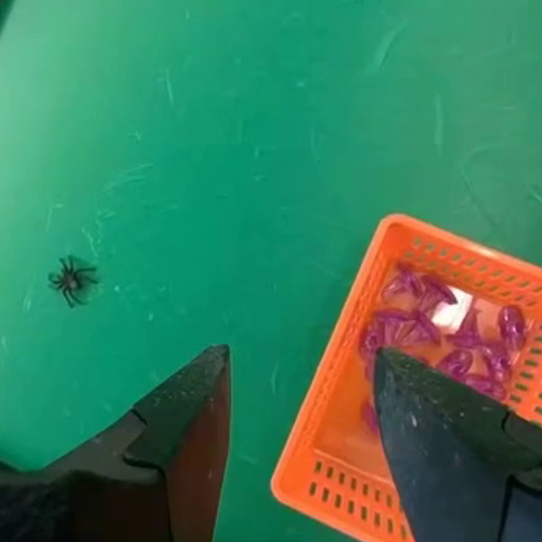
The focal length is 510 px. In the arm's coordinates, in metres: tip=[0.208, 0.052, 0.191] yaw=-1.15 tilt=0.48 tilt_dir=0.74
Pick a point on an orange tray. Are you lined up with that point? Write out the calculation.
Orange tray: at (331, 480)
Where the gripper would land: (325, 349)
Offset right in the picture ≈ 0.001 m
Offset up in the picture ≈ -0.074 m
Picture right, in the arm's axes = (cos(yaw), sin(yaw)) = (cos(-1.15), sin(-1.15)) = (0.408, -0.913)
Picture up, in the arm's axes = (-sin(yaw), cos(yaw)) = (0.913, 0.408)
Move = offset right * picture right + offset up * picture up = 0.001 * (0.408, -0.913) + (-0.074) * (0.913, 0.408) = (-0.067, -0.031) m
Target = tip + move = (0.208, 0.052) + (-0.067, -0.031) = (0.141, 0.021) m
Length of the move = sqrt((-0.067)^2 + (-0.031)^2) = 0.074 m
Lined up (within 0.02 m)? 0.074 >= 0.02, so no
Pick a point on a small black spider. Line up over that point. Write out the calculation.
Small black spider: at (71, 281)
Where the gripper would land: (325, 349)
Offset right in the picture ≈ -0.169 m
Offset up in the picture ≈ 0.041 m
Picture right, in the arm's axes = (cos(yaw), sin(yaw)) = (cos(-1.15), sin(-1.15)) = (0.408, -0.913)
Picture up, in the arm's axes = (-sin(yaw), cos(yaw)) = (0.913, 0.408)
Move = offset right * picture right + offset up * picture up = -0.169 * (0.408, -0.913) + 0.041 * (0.913, 0.408) = (-0.032, 0.171) m
Target = tip + move = (0.208, 0.052) + (-0.032, 0.171) = (0.176, 0.223) m
Length of the move = sqrt((-0.032)^2 + 0.171^2) = 0.174 m
Already lined up (within 0.02 m)? 0.174 >= 0.02, so no
